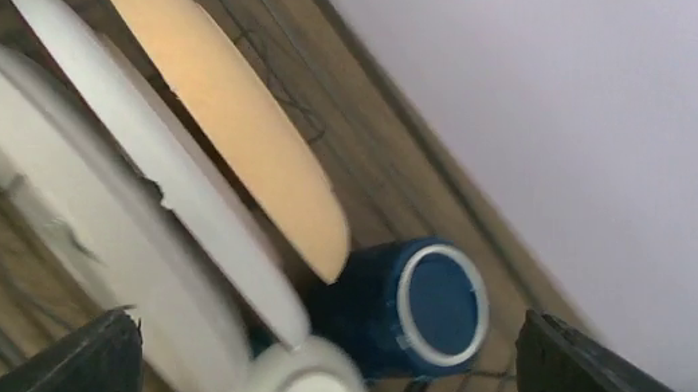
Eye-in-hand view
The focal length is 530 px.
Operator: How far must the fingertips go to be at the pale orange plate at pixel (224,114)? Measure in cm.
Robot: The fingertips are 10.9 cm from the pale orange plate at pixel (224,114).
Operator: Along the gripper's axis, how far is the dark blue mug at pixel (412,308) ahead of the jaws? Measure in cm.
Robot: Around 16.2 cm to go.
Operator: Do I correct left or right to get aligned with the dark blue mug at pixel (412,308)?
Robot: Right, judging by the image.
